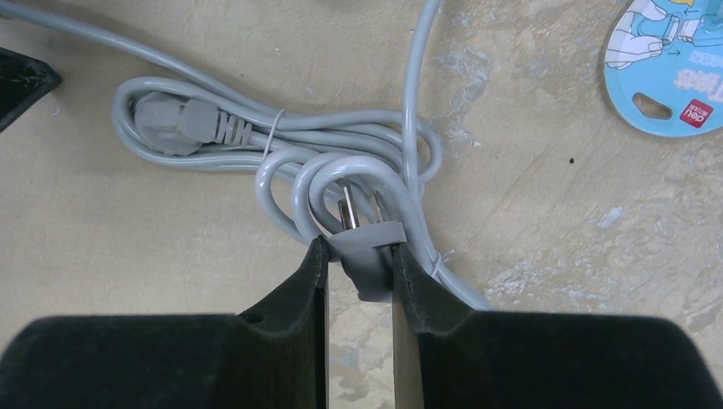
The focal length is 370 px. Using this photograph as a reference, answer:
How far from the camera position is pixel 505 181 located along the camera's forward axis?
8.60 inches

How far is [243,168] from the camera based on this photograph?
8.50 inches

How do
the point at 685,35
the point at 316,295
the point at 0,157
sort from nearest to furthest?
the point at 316,295 < the point at 685,35 < the point at 0,157

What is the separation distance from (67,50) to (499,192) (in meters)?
0.26

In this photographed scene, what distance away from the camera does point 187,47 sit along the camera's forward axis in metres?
0.21

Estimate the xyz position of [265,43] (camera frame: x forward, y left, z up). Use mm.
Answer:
(204, 57, 93)

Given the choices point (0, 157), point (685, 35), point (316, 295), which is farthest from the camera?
point (0, 157)

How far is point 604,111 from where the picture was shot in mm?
205

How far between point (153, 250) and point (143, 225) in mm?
17

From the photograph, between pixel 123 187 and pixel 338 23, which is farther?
pixel 123 187

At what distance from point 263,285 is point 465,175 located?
14.8cm

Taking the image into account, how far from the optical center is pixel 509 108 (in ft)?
0.68

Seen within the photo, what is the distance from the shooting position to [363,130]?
207 mm

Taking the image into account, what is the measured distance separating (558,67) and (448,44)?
0.201ft

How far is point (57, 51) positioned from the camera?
8.29 inches

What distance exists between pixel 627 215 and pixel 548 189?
0.05 meters

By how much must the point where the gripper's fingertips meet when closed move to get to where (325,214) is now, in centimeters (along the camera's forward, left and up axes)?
(0.5, 1.6, 1.4)

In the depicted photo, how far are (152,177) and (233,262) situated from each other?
0.07 meters

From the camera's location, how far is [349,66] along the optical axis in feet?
0.67

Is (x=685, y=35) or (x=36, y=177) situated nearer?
(x=685, y=35)

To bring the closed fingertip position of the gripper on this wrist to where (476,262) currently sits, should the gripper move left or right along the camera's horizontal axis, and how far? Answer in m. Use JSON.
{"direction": "right", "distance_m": 0.069}

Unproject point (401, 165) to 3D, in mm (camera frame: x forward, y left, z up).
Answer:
(201, -18, 24)

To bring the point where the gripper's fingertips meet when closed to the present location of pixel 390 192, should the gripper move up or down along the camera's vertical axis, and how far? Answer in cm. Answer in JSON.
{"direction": "up", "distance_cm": 2.3}

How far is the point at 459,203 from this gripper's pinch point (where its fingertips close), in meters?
0.10

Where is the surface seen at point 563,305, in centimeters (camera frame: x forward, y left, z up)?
(23.8, -12.6, -6.1)

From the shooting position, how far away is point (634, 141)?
0.684 feet

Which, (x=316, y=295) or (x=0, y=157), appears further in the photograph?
(x=0, y=157)
